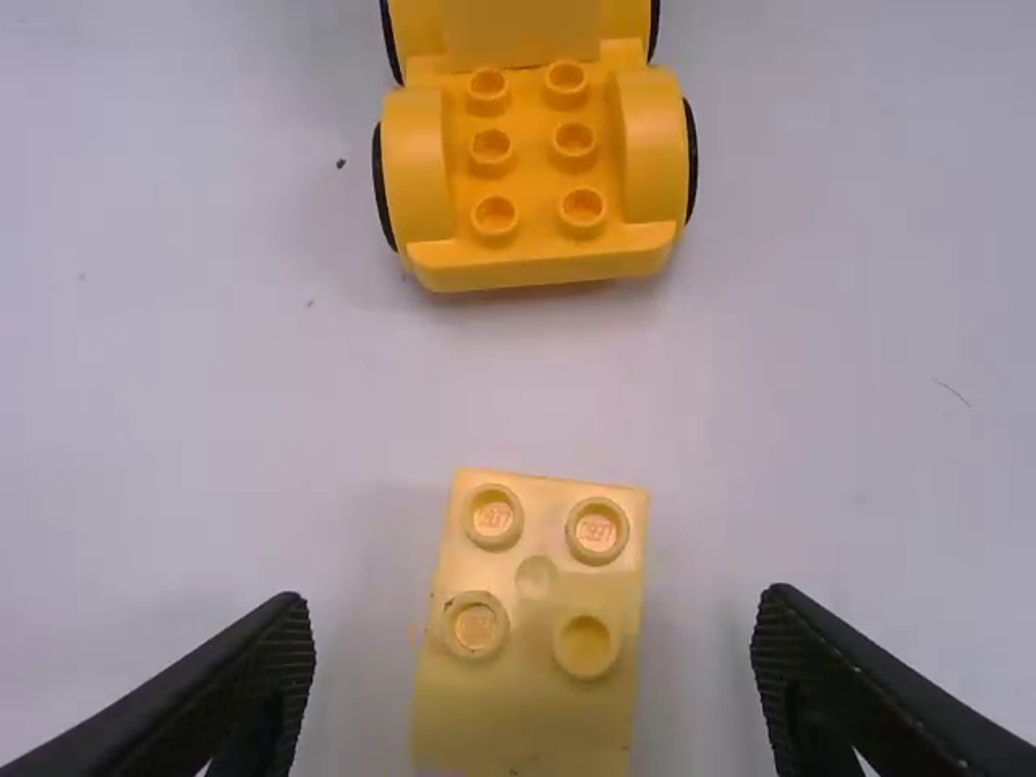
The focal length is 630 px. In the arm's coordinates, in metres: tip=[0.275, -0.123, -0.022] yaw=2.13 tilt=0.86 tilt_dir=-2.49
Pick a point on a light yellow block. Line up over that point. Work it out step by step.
Light yellow block: pixel (534, 624)
Going straight down, the gripper lands at: (535, 623)
Offset right in the image ≈ 0.001 m
Offset up in the image ≈ -0.001 m
Image right, in the arm's axes = (cos(yaw), sin(yaw)) = (cos(2.13), sin(2.13)) = (-0.531, 0.848)
Image up, in the arm's axes = (-sin(yaw), cos(yaw)) = (-0.848, -0.531)
Move = offset right × image right + offset up × image up = 0.001 × (-0.531, 0.848) + (-0.001) × (-0.848, -0.531) = (0.000, 0.001) m
New position = tip + move = (0.275, -0.123) + (0.000, 0.001) = (0.275, -0.122) m
Distance to move = √(0.000² + 0.001²) = 0.001 m
Already lined up (within 0.02 m)? 0.001 < 0.02, so yes
